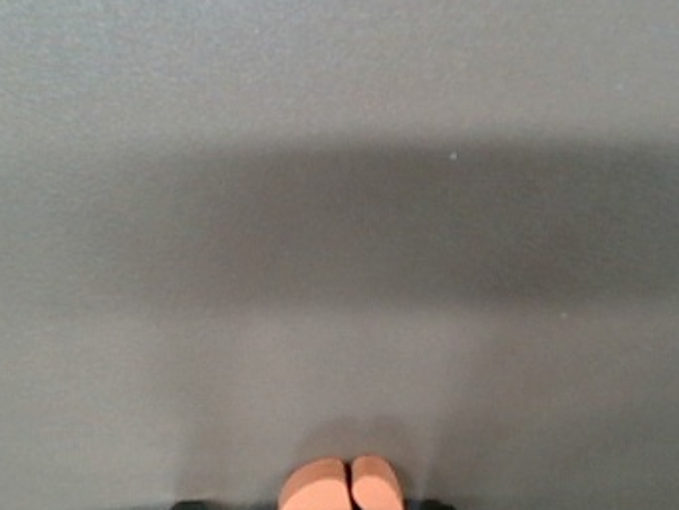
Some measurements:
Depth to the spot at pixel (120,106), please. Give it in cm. 13.5 centimetres
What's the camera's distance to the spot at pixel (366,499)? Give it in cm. 14.5 centimetres
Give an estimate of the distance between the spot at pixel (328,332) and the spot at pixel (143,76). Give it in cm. 5.6 centimetres
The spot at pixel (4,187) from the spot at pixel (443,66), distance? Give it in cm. 8.0 centimetres
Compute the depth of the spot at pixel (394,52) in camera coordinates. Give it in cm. 13.3 centimetres
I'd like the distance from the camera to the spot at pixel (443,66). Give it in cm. 13.3 centimetres
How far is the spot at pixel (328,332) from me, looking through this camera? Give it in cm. 14.5 centimetres
